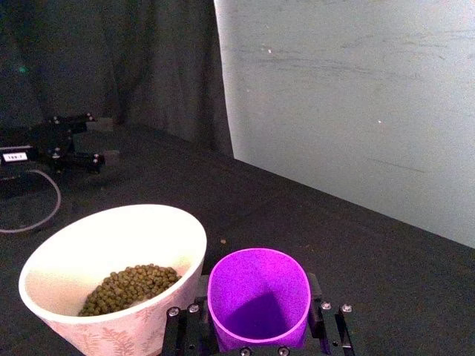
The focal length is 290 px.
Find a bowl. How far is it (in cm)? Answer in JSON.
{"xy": [116, 239], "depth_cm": 27.8}
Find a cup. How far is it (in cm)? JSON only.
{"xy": [257, 287], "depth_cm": 16.6}
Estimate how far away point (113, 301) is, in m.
0.248
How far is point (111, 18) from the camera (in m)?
0.735
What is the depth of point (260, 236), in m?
0.362
